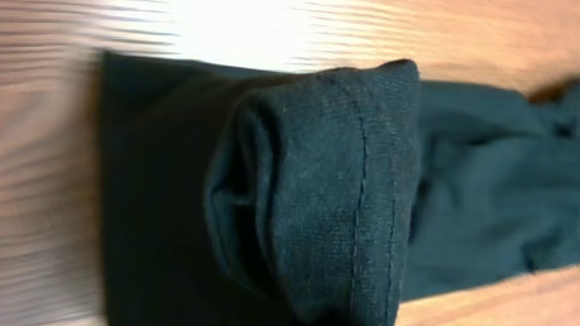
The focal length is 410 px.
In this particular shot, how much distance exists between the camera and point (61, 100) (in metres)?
0.21

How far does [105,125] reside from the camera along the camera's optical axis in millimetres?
220

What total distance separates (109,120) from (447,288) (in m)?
0.28

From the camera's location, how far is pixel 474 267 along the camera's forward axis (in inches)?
12.63

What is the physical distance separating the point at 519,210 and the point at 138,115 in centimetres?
29.7

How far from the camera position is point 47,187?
0.709ft

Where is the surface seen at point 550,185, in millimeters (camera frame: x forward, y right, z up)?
(329, 224, -19)

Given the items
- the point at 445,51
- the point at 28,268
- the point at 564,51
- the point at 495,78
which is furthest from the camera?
the point at 564,51

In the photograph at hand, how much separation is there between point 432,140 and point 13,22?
0.820ft

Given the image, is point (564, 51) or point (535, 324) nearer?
point (564, 51)

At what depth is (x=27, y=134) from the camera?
0.685 ft

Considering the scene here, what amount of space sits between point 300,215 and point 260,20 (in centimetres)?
18.6

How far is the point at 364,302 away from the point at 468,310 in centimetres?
33.8

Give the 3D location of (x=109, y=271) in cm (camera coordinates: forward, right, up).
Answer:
(22.9, -9.6, -5.8)

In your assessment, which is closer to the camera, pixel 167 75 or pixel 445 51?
pixel 167 75

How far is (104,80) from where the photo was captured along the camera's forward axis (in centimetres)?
21.6

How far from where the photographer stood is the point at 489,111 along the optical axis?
0.993ft

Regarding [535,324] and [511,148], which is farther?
[535,324]

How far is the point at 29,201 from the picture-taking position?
21.4cm

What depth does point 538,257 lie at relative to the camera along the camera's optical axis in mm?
334

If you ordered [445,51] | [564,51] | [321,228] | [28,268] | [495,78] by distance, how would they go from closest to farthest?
[321,228]
[28,268]
[445,51]
[495,78]
[564,51]

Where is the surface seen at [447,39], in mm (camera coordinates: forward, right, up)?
(291, 115, 90)

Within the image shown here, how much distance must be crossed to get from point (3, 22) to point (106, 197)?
0.09 metres
